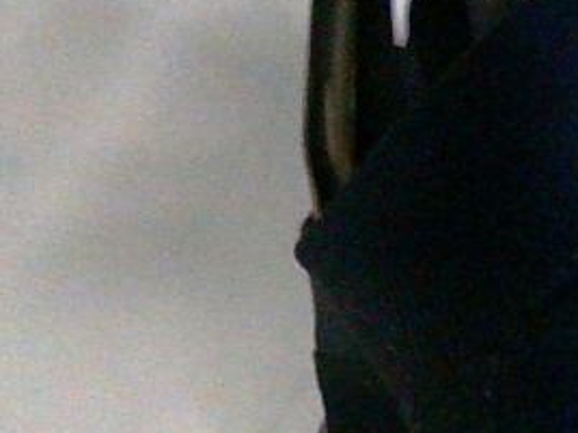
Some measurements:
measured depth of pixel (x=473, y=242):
6.8 cm
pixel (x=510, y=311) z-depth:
6.6 cm
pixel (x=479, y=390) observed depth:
6.7 cm
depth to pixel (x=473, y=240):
6.8 cm
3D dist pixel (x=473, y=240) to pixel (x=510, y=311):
0.6 cm
